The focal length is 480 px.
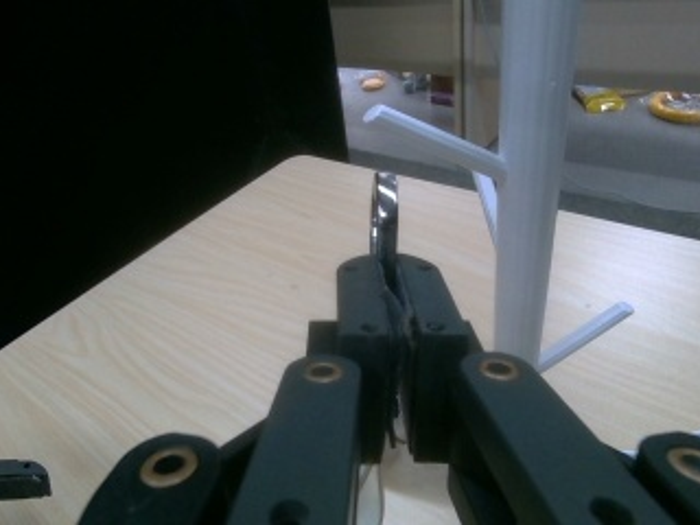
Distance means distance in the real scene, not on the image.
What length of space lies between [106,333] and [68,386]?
5.6 cm

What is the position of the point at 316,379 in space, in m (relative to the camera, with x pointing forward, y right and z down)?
(0.069, -0.005, 0.017)

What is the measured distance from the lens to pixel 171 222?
1.058m

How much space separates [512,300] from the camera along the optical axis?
0.613 ft

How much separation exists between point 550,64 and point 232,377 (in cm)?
30.3

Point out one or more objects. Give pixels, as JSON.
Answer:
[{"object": "thin metal utensil", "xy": [383, 215]}]

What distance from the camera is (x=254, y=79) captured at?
111.8cm

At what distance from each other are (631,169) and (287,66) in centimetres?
119.8

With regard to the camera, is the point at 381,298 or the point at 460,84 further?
the point at 460,84

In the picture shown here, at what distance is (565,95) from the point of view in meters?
0.135

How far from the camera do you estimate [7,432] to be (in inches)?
13.77

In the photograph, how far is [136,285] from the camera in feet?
1.525

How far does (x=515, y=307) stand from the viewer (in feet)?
0.619

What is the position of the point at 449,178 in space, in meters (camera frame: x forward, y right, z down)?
(1.710, 0.355, -0.301)

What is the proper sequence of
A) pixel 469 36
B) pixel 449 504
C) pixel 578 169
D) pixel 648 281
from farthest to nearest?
pixel 578 169 > pixel 469 36 > pixel 648 281 > pixel 449 504

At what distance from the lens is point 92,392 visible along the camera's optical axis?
0.368 m

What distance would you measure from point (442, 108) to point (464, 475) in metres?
2.160

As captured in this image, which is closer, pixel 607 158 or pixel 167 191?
pixel 167 191
